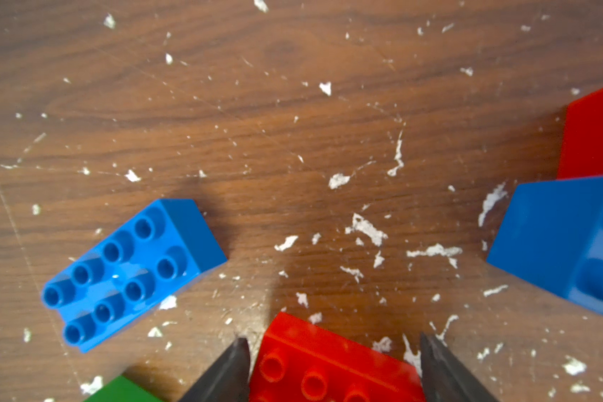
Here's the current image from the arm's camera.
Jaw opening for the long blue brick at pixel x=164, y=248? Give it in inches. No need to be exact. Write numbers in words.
One inch.

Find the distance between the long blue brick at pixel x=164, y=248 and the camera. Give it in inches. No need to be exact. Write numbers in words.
Four inches.

